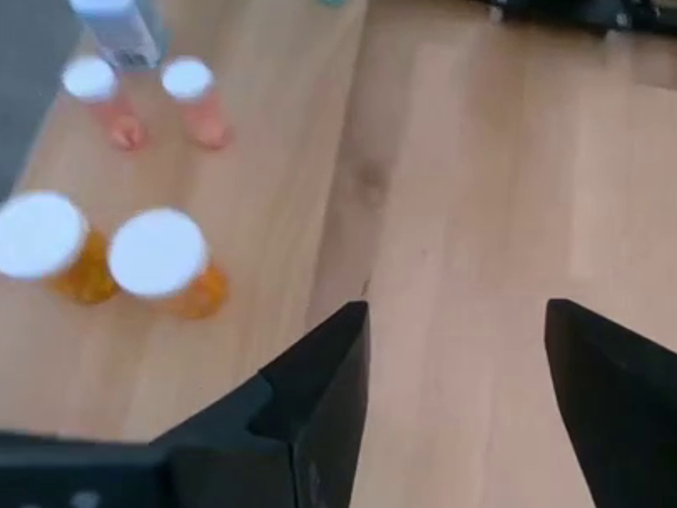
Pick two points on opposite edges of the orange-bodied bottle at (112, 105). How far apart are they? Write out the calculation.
True span ≈ 6.4 cm
Endpoints: (73, 60), (144, 142)
Span in the image = sqrt((144 - 73)^2 + (142 - 60)^2) = 108 px
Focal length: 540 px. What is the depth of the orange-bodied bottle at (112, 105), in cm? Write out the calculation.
Distance = focal length * true span / span in the image = 540 * 6.4 / 108 = 32.0 cm
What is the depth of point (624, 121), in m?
0.456
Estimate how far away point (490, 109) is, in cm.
45.0
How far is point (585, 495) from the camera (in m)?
0.341
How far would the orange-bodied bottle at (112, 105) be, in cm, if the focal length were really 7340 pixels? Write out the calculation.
Distance = focal length * true span / span in the image = 7340 * 6.4 / 108 = 435.0 cm
